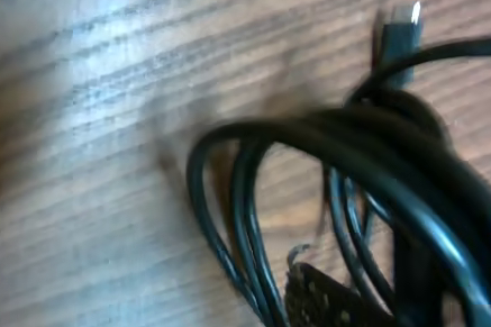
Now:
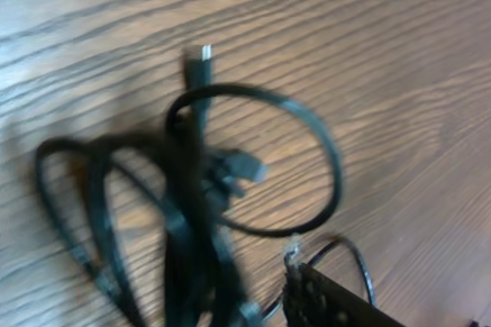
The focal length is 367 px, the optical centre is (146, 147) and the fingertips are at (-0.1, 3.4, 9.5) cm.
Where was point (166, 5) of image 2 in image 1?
out of view
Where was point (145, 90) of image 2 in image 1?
[326, 59]
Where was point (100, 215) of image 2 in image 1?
[247, 213]
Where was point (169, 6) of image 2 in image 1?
out of view
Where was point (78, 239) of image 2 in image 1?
[219, 236]
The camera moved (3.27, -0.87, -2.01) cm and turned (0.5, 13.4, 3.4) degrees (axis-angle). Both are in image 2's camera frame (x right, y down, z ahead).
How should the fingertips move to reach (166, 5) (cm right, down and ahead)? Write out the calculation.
In image 1: out of view, so can't triangulate
Estimated depth ≈ 17.1 cm
Right of the camera = (x − centre x) × depth ÷ focal length = (166 − 146) × 17.1 ÷ 367 = 0.9 cm
Down from the camera = (y − centre y) × depth ÷ focal length = (5 − 147) × 17.1 ÷ 367 = -6.6 cm
From the fingertips = (right, down, depth) − fingertips = (0.9, -6.6, 17.1) − (-0.1, 3.4, 9.5) = (1.0, -10.0, 7.6) cm
Would the fingertips close on that exact spot? no
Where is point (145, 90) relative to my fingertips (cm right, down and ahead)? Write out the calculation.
In image 1: (326, 59)
Lens distortion: small
Without the rotation = (326, 59) rotated by (-0.5, -13.4, -3.4) degrees = (224, 62)
Disparity in x = 224 − 145 = 79 px
Pixels from centre = 224 − 146 = 78 px
Depth = (focal length × move right − pixels from centre × move ahead) ÷ disparity = (367 × 3.27 − 78 × (-2.01)) ÷ 79 = (1200.09 − (-156.78)) ÷ 79 = 1356.87 ÷ 79 = 17.2 cm
Right of the camera = (x − centre x) × depth ÷ focal length = (145 − 146) × 17.2 ÷ 367 = 0.0 cm
Down from the camera = (y − centre y) × depth ÷ focal length = (90 − 147) × 17.2 ÷ 367 = -2.7 cm
From the fingertips = (right, down, depth) − fingertips = (0.0, -2.7, 17.2) − (-0.1, 3.4, 9.5) = (0.1, -6.1, 7.7) cm
Would the fingertips close on that exact spot? no
